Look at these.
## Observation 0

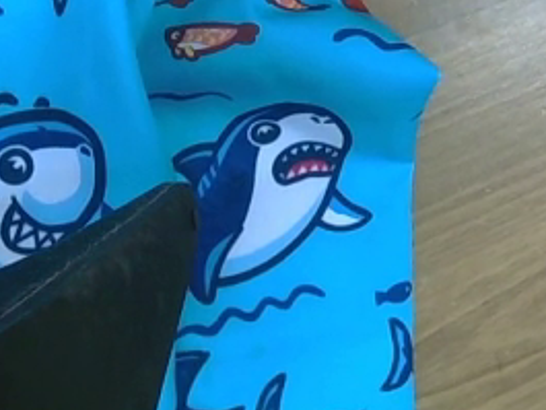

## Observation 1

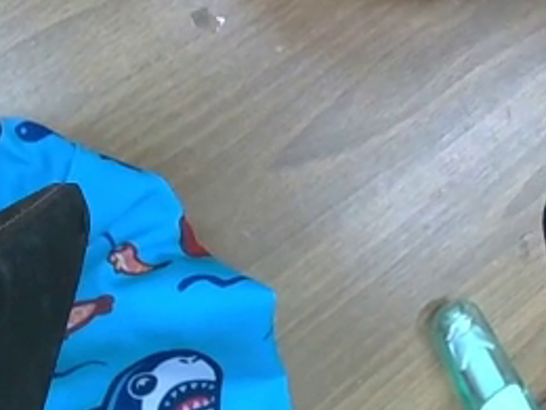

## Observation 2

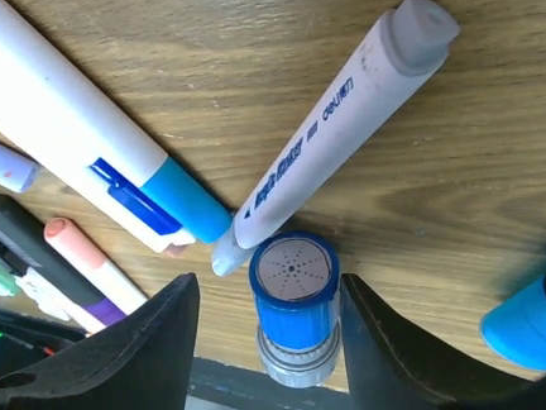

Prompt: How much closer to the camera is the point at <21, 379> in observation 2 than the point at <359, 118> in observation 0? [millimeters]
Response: 144mm

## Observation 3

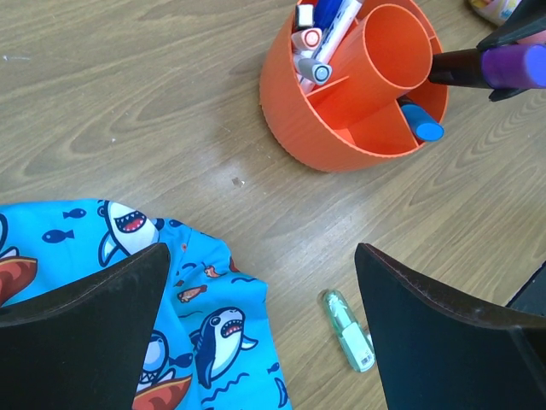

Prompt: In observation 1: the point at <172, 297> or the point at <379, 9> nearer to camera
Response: the point at <172, 297>

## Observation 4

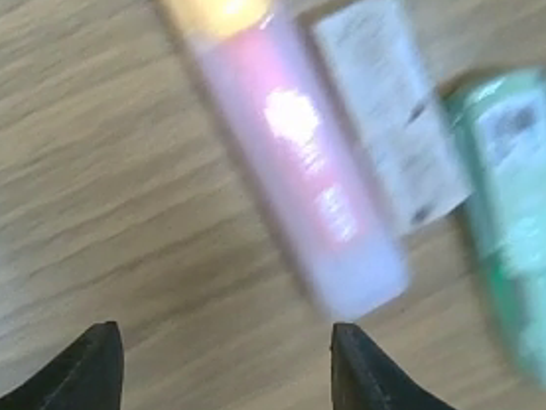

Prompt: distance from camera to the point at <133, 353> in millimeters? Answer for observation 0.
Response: 128mm

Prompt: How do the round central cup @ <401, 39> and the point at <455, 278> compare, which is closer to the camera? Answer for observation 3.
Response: the round central cup @ <401, 39>

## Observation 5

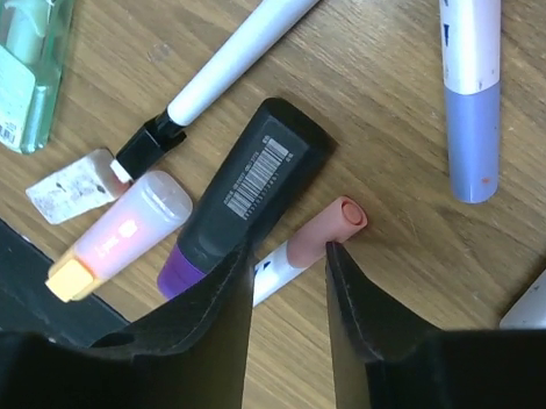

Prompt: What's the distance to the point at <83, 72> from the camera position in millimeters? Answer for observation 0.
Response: 186mm

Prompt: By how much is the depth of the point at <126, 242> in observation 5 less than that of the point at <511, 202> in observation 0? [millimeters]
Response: 73mm

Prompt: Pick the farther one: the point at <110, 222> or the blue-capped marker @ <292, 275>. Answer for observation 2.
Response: the point at <110, 222>

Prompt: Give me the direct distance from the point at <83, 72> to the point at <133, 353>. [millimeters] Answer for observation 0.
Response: 80mm

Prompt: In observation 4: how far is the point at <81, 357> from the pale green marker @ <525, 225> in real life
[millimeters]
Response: 116mm

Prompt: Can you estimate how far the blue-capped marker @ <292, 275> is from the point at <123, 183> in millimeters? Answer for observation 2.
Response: 58mm

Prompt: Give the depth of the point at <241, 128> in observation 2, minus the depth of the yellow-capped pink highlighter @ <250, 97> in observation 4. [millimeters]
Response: -44mm

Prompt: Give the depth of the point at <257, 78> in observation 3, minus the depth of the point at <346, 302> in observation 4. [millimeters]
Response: 137mm

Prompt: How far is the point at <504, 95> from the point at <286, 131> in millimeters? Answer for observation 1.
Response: 91mm

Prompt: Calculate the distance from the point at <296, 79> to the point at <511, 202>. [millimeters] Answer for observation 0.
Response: 102mm

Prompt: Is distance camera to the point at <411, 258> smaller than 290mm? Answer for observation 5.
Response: yep

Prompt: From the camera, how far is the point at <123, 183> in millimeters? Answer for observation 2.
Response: 150mm

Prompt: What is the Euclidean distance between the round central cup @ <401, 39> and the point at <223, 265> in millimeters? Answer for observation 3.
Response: 227mm

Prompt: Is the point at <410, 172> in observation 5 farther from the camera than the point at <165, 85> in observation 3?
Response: nope

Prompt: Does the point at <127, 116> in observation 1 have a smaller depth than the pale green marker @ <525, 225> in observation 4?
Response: nope

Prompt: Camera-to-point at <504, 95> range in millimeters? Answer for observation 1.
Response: 318mm

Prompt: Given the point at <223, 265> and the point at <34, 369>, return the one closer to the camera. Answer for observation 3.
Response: the point at <34, 369>

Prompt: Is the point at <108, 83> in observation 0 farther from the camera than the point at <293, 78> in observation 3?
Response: nope

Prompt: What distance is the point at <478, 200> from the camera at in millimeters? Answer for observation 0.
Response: 265mm

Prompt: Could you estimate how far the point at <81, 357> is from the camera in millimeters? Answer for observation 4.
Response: 122mm

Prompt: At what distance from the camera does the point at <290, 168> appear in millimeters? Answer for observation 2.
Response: 120mm

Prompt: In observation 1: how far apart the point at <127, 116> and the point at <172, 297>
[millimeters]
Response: 68mm

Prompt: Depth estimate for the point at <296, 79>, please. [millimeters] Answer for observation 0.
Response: 204mm

